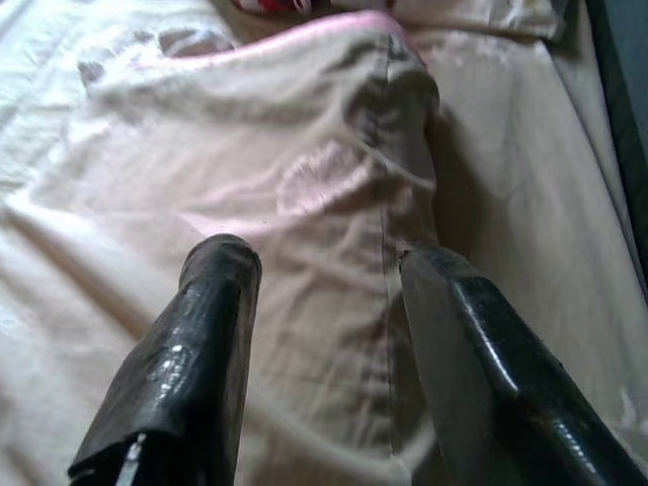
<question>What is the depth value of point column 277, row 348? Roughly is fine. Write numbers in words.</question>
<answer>two hundred seven millimetres</answer>
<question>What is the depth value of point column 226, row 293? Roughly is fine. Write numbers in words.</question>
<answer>seventy millimetres</answer>
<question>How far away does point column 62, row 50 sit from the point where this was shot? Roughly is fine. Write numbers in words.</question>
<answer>six hundred forty-one millimetres</answer>
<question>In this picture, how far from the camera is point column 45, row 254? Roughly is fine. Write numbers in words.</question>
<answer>two hundred ninety-five millimetres</answer>
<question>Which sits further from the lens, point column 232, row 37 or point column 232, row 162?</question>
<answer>point column 232, row 37</answer>
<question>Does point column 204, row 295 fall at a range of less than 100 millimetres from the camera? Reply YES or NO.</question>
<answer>YES</answer>
